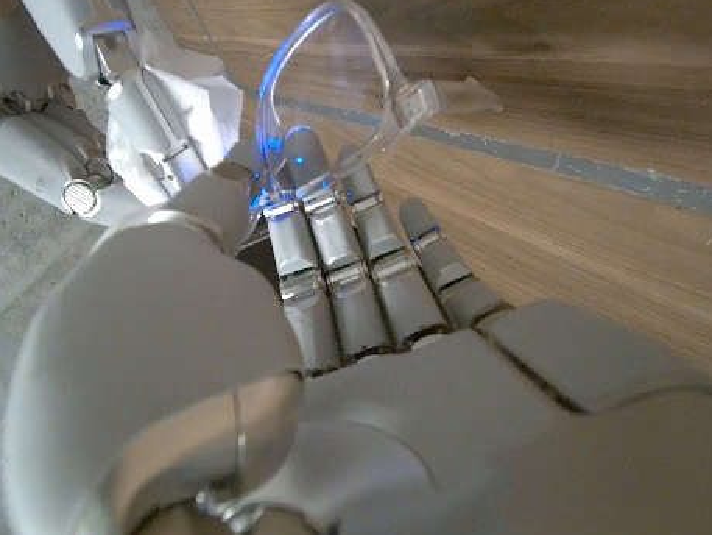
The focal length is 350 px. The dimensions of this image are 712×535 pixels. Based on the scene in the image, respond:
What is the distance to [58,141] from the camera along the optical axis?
0.484 feet

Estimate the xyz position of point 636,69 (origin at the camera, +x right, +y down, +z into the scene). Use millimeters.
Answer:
(153, -100, 214)

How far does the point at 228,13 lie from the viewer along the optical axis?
488mm

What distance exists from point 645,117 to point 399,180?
10.43 inches

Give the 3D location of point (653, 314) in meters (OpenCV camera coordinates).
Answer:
(0.245, 0.036, 0.322)

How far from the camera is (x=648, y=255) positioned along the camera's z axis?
287 millimetres

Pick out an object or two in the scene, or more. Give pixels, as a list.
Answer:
- glasses [338, 69]

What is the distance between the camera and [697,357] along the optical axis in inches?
12.66

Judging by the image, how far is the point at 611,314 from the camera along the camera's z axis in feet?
1.170

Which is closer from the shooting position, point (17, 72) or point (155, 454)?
point (155, 454)

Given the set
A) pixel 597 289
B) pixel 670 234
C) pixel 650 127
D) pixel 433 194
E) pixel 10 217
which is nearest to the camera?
pixel 650 127

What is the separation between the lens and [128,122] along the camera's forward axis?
0.436ft

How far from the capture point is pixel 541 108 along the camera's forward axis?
0.267 m

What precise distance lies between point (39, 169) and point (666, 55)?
313 millimetres

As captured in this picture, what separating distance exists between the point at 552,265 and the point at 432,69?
0.209 m

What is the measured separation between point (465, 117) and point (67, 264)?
0.901 meters

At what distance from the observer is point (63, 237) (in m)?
0.727

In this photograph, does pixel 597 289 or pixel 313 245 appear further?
pixel 597 289
